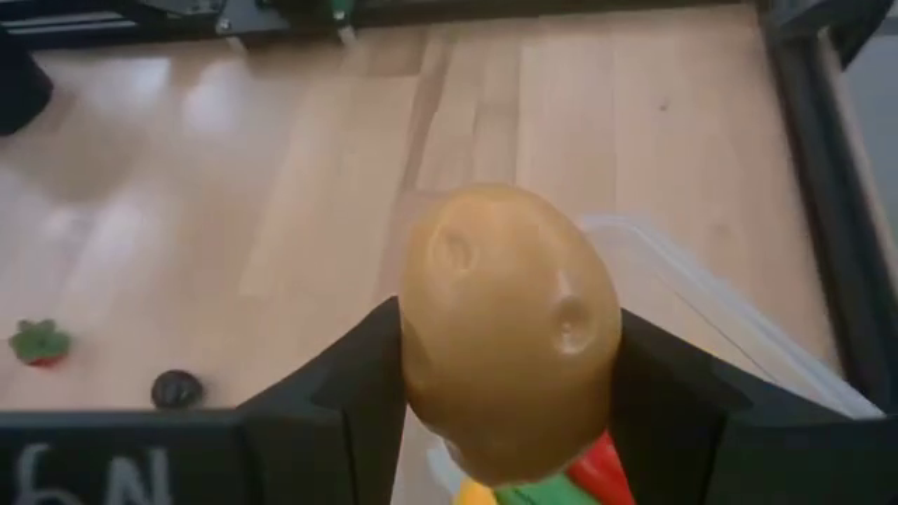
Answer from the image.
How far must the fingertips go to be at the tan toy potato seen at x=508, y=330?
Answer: I estimate 31 mm.
